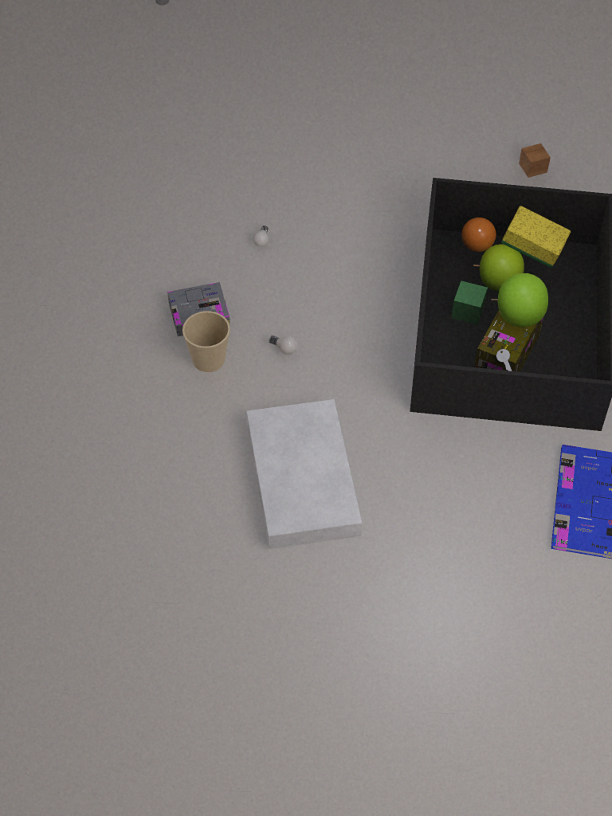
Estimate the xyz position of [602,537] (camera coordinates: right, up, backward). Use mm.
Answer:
(436, -191, -2061)

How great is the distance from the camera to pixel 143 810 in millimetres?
1825

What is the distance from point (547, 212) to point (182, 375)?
26.66 inches

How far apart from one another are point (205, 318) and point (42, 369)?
0.904ft

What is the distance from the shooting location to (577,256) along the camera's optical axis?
239.7cm

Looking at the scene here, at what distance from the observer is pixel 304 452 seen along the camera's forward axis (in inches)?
83.17

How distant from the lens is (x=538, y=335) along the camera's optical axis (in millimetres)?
2280

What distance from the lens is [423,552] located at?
205.5 centimetres

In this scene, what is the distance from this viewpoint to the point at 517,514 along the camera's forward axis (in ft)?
6.874

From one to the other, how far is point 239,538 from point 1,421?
43.1cm

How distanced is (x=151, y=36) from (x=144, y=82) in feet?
0.440

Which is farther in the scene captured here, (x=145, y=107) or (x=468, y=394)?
(x=145, y=107)

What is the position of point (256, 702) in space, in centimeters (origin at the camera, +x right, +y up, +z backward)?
(-6.8, -40.3, -191.5)

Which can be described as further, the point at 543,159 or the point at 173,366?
the point at 543,159

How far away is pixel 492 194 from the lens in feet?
7.696

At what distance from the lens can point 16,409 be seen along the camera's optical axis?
7.227 ft

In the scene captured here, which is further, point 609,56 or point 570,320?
point 609,56
